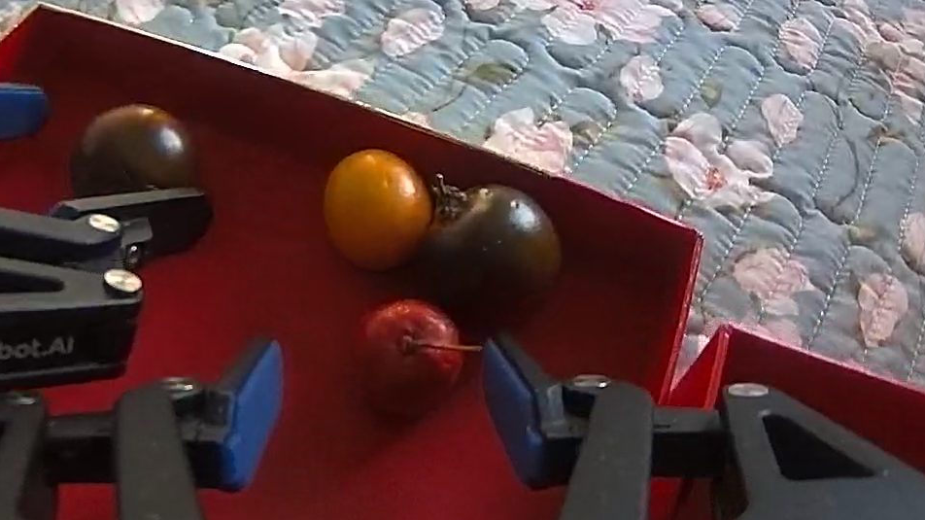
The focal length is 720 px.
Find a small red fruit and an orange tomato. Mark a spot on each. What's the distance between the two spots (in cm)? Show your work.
Small red fruit: at (408, 366), depth ≈ 16.9 cm
Orange tomato: at (379, 208), depth ≈ 19.4 cm
Gap across the image ≈ 3.8 cm
Depth gap = 19.4 - 16.9 = 2.5 cm
Straight-line distance = √(gap across the image² + depth gap²) = √(3.8² + 2.5²) = 4.5 cm
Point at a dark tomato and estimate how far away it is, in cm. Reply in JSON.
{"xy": [133, 150], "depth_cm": 19.9}
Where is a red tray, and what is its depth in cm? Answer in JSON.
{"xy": [468, 479], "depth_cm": 16.9}
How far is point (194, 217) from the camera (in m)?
0.207
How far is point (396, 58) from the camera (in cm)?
27.0
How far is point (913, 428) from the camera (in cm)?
12.0
